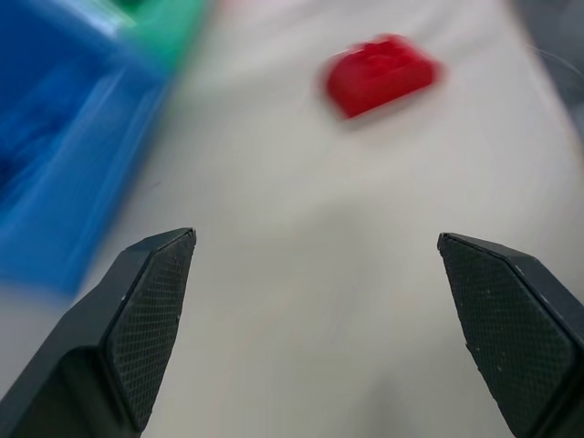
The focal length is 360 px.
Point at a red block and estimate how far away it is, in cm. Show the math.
Location: (386, 68)
Edge pixels: (327, 93), (422, 53)
Size in the image = √((422 − 327)² + (93 − 53)²) = 103 px
Actual size ≈ 5.1 cm
Depth = focal length × actual size ÷ size in the image = 360 × 5.1 ÷ 103 = 17.8 cm
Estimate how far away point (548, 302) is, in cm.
6.2
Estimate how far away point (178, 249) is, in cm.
8.8
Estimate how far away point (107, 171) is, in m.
0.175
